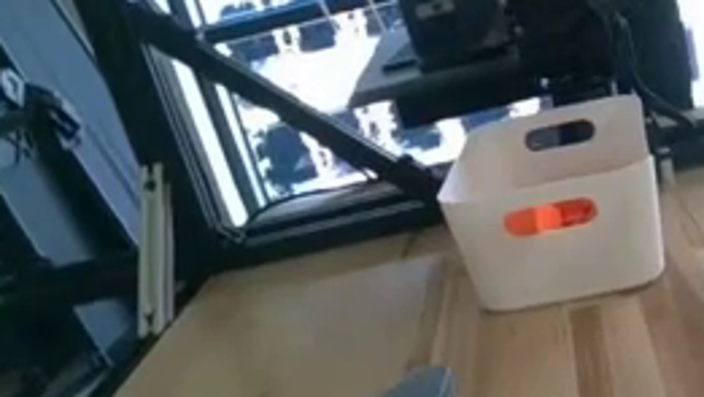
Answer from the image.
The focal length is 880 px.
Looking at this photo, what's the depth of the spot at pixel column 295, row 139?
Somewhere near 34.4 inches.
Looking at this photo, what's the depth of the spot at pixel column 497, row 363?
Somewhere near 19.9 inches.
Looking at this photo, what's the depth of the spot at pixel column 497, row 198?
Somewhere near 21.2 inches.
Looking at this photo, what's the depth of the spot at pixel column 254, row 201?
Somewhere near 34.1 inches.
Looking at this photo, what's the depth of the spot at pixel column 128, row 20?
Somewhere near 29.5 inches.
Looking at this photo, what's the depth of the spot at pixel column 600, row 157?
Somewhere near 26.8 inches.
